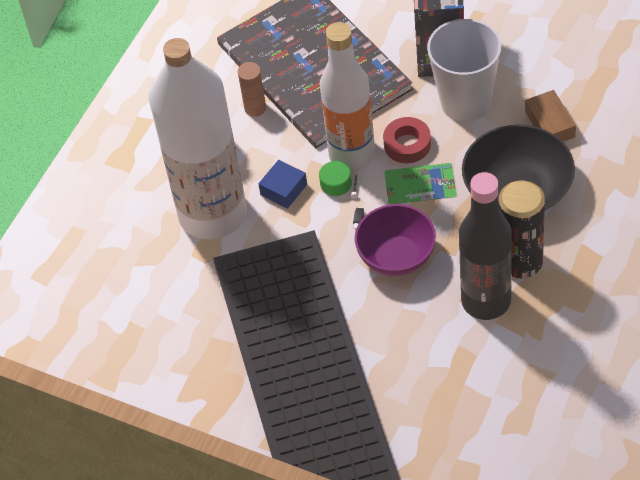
measured depth of the point at (x=122, y=253):
2.3 metres
the bottle at (x=485, y=252) distance from viewpoint:
2.1 metres
larger camera distance the point at (x=310, y=479) or the cylinder at (x=252, y=89):
The cylinder at (x=252, y=89)
